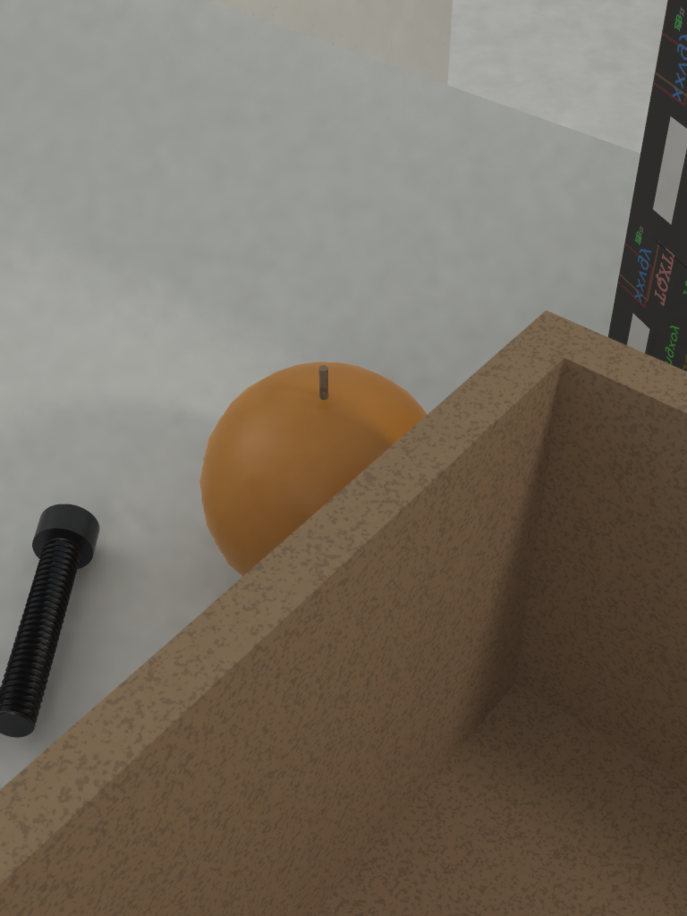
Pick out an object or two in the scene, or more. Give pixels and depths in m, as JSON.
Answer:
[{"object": "bolt", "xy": [45, 612], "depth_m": 0.365}]

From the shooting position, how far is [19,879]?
0.194 meters

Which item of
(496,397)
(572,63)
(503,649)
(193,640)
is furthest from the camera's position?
(572,63)

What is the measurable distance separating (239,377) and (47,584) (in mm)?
123

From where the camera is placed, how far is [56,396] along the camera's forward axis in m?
0.456

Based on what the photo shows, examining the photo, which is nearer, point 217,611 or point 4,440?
point 217,611

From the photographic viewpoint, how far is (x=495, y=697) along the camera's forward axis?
13.81 inches

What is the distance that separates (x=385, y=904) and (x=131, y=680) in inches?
5.02

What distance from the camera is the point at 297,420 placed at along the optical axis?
0.347m

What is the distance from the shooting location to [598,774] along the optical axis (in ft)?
1.112

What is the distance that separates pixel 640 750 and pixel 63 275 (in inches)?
11.67

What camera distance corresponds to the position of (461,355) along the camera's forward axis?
47.3 cm

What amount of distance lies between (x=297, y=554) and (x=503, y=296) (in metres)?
0.283

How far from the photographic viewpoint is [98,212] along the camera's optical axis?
0.545 metres

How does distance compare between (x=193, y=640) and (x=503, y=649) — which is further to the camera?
(x=503, y=649)

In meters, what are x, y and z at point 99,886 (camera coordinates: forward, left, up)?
(0.215, 0.041, -0.072)

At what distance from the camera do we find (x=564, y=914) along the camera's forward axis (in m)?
0.310

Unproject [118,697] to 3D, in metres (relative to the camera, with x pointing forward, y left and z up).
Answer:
(0.214, 0.038, -0.040)
